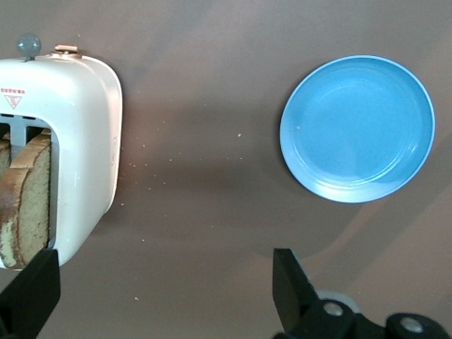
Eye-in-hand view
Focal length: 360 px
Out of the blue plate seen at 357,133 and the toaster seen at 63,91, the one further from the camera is the blue plate.
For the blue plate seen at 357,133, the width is 200 mm.
